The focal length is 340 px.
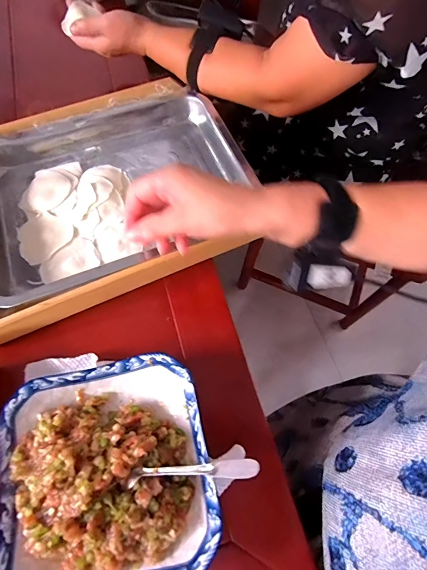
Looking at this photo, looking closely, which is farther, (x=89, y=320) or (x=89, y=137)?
(x=89, y=137)

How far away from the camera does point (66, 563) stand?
278 mm

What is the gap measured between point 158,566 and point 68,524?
0.275ft

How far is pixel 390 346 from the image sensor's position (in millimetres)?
1052

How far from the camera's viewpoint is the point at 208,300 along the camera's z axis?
40.2 cm

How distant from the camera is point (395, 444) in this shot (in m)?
0.231

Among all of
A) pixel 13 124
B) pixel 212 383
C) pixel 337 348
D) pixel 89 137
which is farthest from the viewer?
pixel 337 348

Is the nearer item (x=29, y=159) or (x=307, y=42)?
(x=307, y=42)

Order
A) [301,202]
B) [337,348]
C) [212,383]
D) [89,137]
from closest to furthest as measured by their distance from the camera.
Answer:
[301,202] < [212,383] < [89,137] < [337,348]

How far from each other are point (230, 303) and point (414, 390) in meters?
0.884

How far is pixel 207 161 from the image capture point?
0.489 meters

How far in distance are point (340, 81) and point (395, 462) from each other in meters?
0.428

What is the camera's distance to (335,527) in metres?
0.253

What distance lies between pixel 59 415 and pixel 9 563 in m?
0.114

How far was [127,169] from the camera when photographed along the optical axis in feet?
1.569

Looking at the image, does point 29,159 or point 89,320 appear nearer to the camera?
point 89,320

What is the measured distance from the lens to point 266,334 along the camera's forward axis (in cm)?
115.2

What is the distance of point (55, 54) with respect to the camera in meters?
0.583

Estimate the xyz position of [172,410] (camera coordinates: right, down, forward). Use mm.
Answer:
(-40, 123, 337)

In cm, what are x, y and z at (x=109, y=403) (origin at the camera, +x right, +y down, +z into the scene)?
(-10.6, 12.0, 34.5)

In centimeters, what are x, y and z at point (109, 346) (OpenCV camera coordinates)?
(-11.8, 6.8, 38.0)

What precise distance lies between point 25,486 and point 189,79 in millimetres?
548

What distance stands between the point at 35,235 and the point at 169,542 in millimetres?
364
